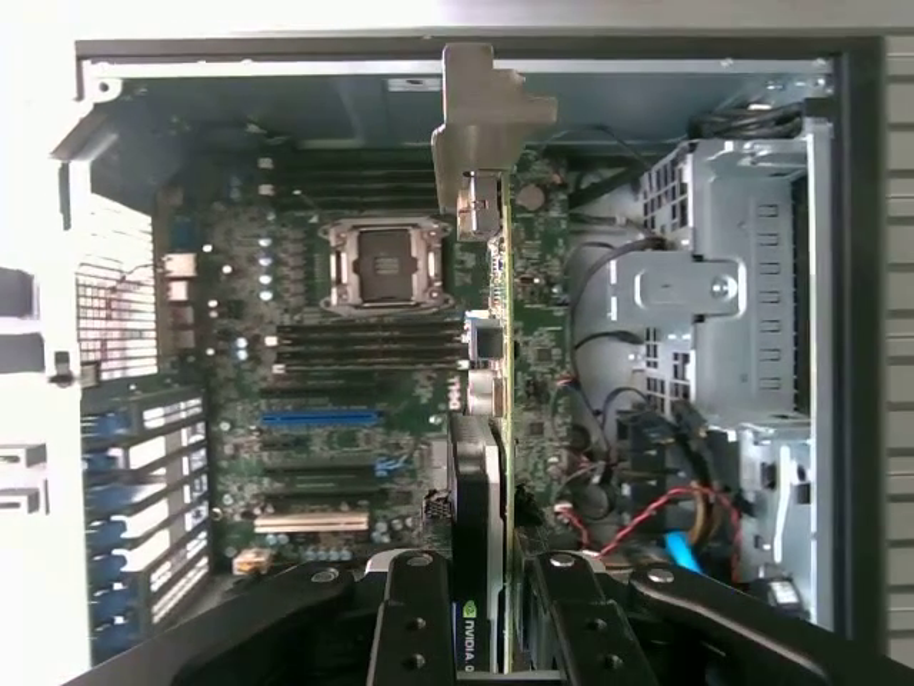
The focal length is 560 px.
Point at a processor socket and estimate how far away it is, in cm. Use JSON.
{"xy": [386, 257], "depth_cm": 43.7}
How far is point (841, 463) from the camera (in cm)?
30.6
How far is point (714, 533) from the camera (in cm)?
36.1
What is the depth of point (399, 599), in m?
0.091
